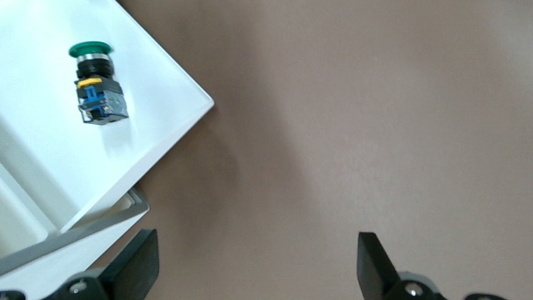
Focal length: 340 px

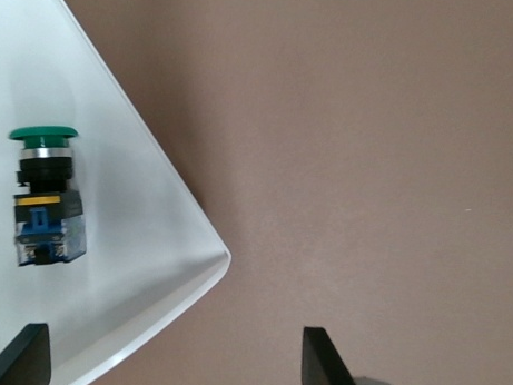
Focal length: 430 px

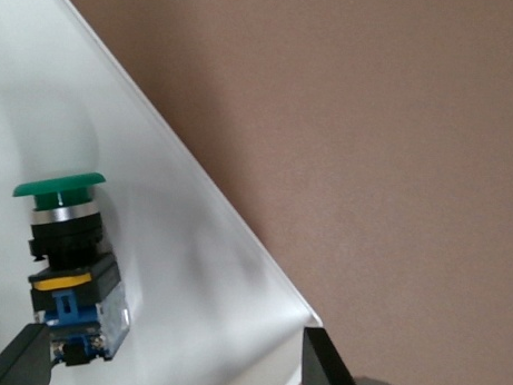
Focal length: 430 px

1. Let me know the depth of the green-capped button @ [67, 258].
The green-capped button @ [67, 258] sits about 17.6 cm away.
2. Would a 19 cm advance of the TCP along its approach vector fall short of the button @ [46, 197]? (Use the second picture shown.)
No
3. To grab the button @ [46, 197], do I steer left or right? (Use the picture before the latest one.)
My answer: left.
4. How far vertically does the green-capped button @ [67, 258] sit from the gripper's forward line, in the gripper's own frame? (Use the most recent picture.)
2.6 cm up in the tool frame.
